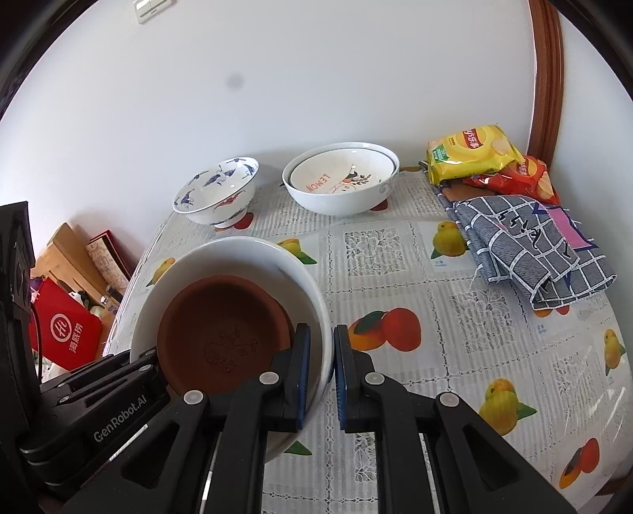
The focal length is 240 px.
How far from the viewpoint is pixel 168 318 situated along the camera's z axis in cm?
10.9

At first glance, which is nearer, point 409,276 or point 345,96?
point 409,276

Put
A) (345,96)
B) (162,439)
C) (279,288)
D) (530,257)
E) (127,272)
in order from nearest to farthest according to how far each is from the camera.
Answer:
1. (162,439)
2. (279,288)
3. (530,257)
4. (345,96)
5. (127,272)

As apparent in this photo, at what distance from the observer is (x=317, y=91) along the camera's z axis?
1.237ft

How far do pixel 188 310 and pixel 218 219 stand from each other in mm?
309

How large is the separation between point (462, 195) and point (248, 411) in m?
0.44

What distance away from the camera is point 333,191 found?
1.383 ft

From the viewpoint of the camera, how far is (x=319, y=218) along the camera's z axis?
401 mm

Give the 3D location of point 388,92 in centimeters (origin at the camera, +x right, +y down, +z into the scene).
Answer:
(13.0, -34.8, 37.3)

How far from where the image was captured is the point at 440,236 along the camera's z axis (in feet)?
1.06

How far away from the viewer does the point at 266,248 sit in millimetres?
125

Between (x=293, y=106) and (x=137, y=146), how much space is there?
1.308 feet

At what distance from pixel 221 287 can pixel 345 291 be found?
198 mm

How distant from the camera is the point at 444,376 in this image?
0.21m

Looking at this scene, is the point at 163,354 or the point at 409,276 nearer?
the point at 163,354

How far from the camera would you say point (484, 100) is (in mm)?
347

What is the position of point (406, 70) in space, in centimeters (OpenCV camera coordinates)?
(16.5, -38.6, 33.3)

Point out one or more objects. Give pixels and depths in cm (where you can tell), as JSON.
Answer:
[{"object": "brown dishes", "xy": [221, 336], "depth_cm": 12.4}, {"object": "red bag", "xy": [62, 332]}, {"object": "folded checked cloth", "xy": [531, 244], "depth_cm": 25.0}]
